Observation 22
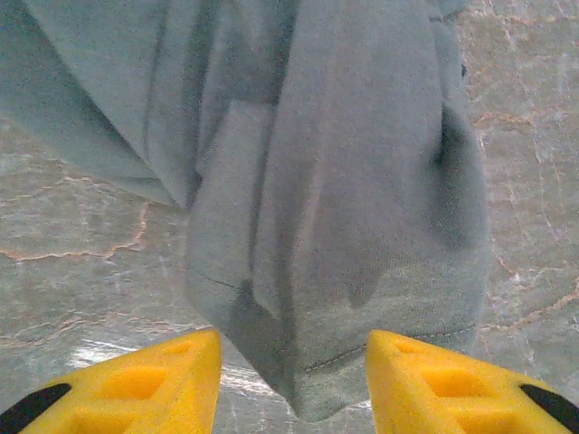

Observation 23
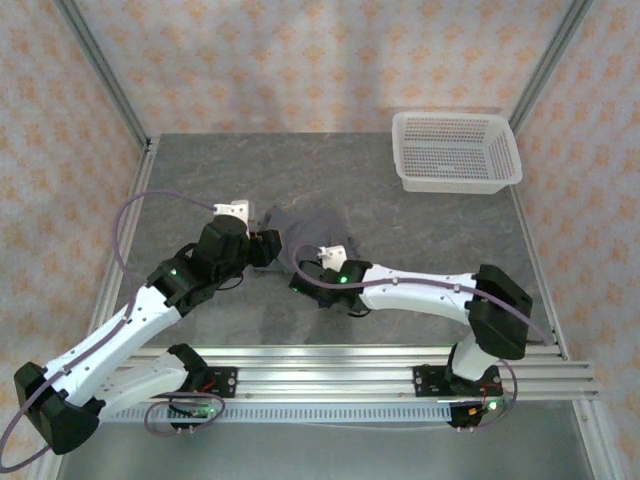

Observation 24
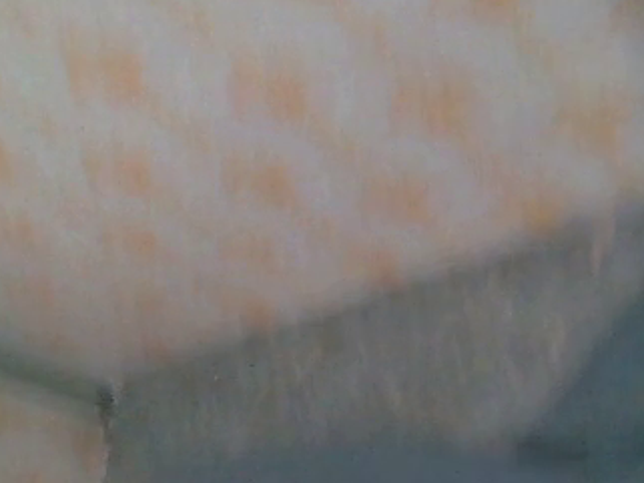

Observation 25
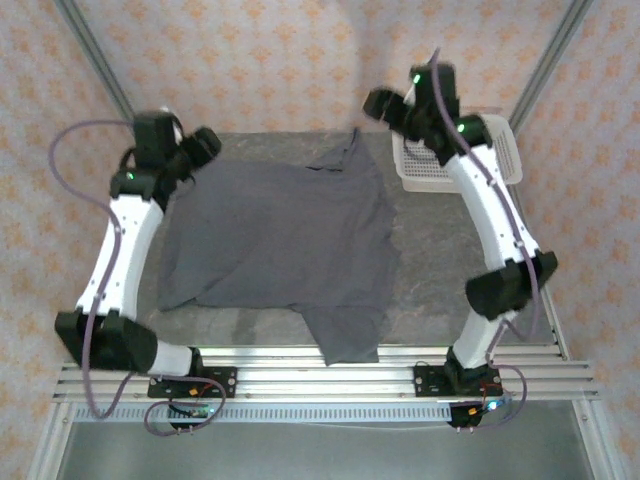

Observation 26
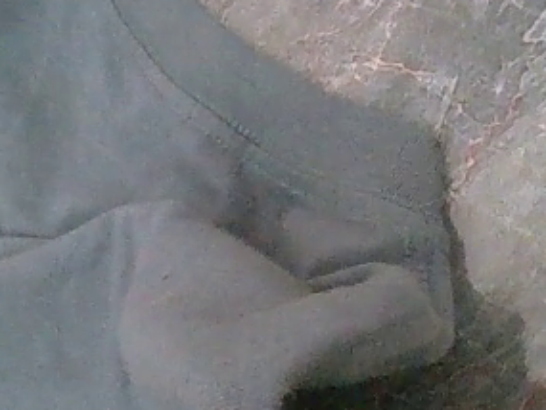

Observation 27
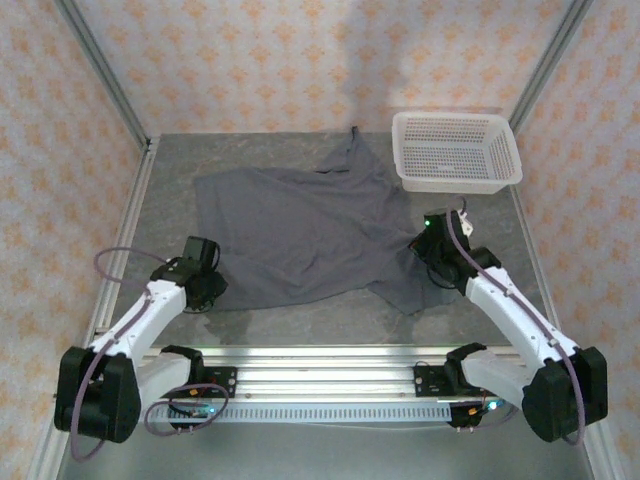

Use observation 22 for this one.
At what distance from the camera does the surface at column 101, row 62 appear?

4.2 in

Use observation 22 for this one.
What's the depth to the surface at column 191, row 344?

3.2 in

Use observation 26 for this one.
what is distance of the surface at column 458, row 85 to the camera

8.5 in

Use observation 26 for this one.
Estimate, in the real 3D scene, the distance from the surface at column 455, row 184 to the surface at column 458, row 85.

1.1 in

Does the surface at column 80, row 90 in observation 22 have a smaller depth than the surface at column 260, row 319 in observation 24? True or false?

True

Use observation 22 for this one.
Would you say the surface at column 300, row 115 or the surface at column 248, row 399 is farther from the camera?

The surface at column 248, row 399

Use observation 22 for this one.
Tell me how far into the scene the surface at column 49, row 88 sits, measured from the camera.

4.5 in

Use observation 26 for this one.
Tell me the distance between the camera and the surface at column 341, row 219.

8.8 in

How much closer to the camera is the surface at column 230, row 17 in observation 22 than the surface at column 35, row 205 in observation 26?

6.6 in

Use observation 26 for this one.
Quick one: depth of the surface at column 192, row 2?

10.1 in

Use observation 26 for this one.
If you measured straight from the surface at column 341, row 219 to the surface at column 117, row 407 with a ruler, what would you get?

3.9 in

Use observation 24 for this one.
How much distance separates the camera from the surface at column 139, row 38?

17.8 in

